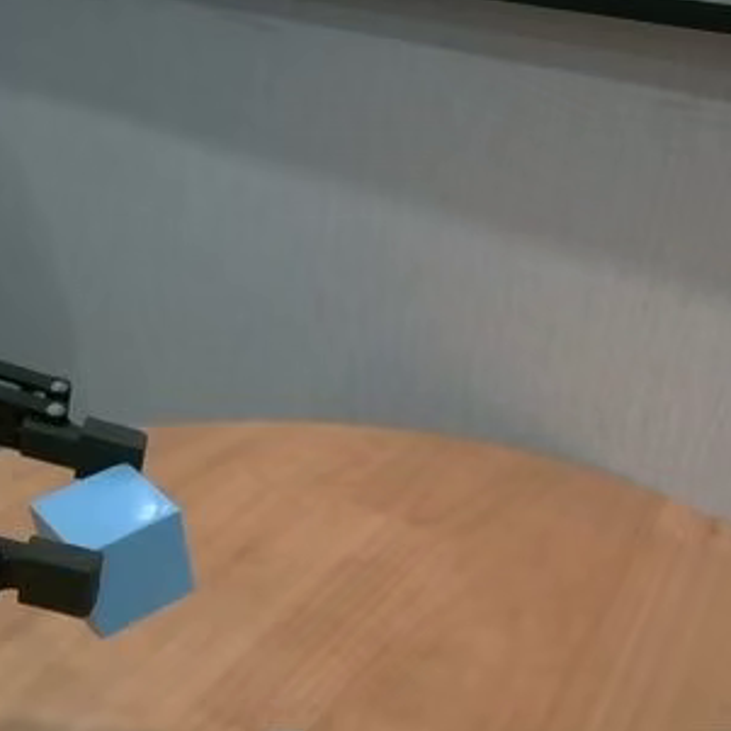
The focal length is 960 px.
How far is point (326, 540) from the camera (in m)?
0.477
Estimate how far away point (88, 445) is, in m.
0.268
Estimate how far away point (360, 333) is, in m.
0.661
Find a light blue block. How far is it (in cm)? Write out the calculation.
Position in the image: (112, 511)
Opposite edges: (87, 478), (156, 609)
Size in pixels = sqrt((156 - 87)^2 + (609 - 478)^2) = 148 px
Actual size ≈ 4.1 cm
Depth = focal length * actual size / size in pixels = 960 * 4.1 / 148 = 26.6 cm
